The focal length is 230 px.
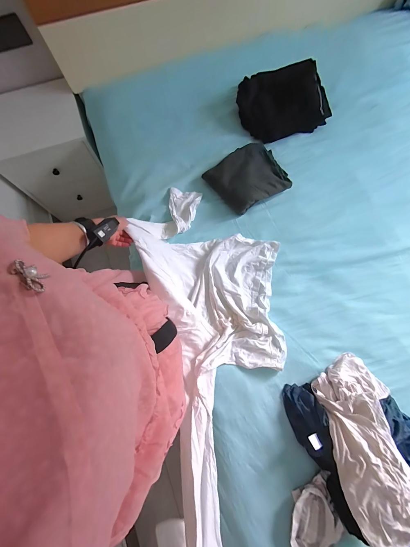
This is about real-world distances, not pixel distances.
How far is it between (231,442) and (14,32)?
141.1 centimetres

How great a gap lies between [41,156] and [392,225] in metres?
1.339

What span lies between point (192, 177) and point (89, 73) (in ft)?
2.038

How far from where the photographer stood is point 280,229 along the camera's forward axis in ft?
2.695

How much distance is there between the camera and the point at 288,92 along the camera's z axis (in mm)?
864

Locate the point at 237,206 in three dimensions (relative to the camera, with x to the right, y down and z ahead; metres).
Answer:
(0.115, -0.232, 0.812)

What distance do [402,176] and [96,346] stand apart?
1179 millimetres

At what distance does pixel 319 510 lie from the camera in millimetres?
585

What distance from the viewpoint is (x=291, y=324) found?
742 millimetres

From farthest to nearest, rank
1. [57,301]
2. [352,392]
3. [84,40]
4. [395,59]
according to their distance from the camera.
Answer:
[395,59], [84,40], [352,392], [57,301]

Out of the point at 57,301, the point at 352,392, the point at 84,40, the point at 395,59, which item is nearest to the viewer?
the point at 57,301

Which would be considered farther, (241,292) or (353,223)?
(353,223)

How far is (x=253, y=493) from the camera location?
0.620 meters

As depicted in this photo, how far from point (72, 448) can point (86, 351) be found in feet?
0.173

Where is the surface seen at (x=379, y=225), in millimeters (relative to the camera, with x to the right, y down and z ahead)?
(630, -173, 837)

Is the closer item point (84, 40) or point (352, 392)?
point (352, 392)

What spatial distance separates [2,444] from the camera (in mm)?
118

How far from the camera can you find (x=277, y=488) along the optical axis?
2.020 ft

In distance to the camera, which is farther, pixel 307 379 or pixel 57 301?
pixel 307 379

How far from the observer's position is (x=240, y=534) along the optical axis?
60.7 centimetres

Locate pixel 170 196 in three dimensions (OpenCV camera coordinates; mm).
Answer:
(-123, -271, 817)

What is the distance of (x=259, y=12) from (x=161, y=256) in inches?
45.21

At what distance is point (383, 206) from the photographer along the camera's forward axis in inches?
33.98
